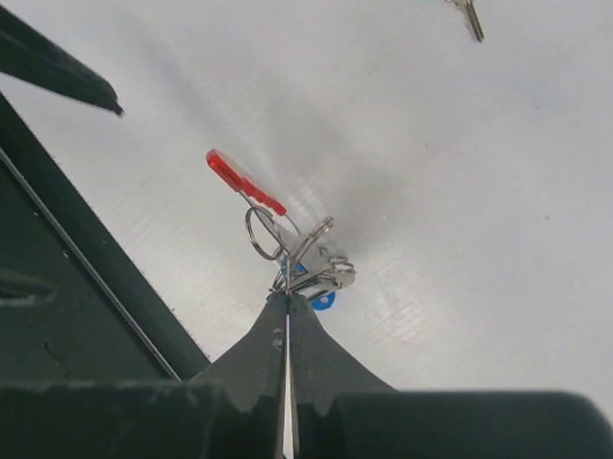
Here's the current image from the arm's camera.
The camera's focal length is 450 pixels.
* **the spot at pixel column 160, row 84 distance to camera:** 336 millimeters.
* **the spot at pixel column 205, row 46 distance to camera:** 333 millimeters.
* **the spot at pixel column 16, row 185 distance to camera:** 345 millimeters.
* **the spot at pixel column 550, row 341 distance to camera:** 321 millimeters.
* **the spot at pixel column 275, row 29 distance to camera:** 330 millimeters.
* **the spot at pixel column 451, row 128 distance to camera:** 323 millimeters.
